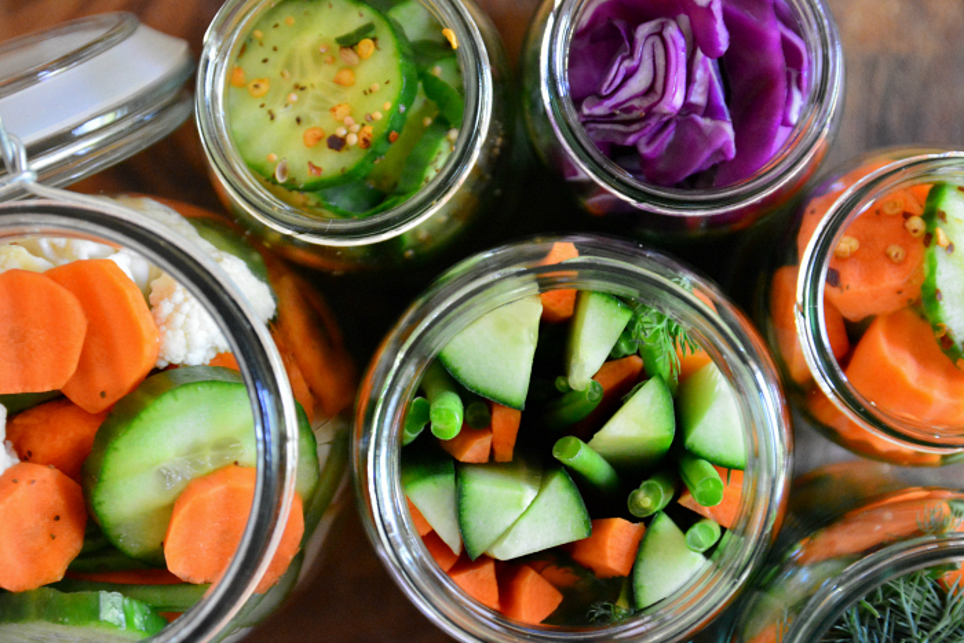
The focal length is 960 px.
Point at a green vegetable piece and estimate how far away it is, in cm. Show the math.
Location: (587, 464)
Edge pixels: (557, 441), (619, 489)
Size in pixels = √((619 - 557)² + (489 - 441)²) = 78 px
Physical size ≈ 1.7 cm
Depth = focal length × physical size / size in pixels = 960 × 1.7 / 78 = 20.9 cm
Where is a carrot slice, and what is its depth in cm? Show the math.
Location: (108, 333)
Edge pixels: (101, 259), (114, 401)
Size in pixels = √((114 - 101)² + (401 - 259)²) = 143 px
Physical size ≈ 2.9 cm
Depth = focal length × physical size / size in pixels = 960 × 2.9 / 143 = 19.5 cm
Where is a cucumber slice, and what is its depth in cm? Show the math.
Location: (174, 452)
Edge pixels: (88, 504), (300, 410)
Size in pixels = √((300 - 88)² + (504 - 410)²) = 232 px
Physical size ≈ 4.6 cm
Depth = focal length × physical size / size in pixels = 960 × 4.6 / 232 = 19.0 cm
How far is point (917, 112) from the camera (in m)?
0.28
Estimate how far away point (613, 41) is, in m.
0.23
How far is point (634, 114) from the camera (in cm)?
22.6
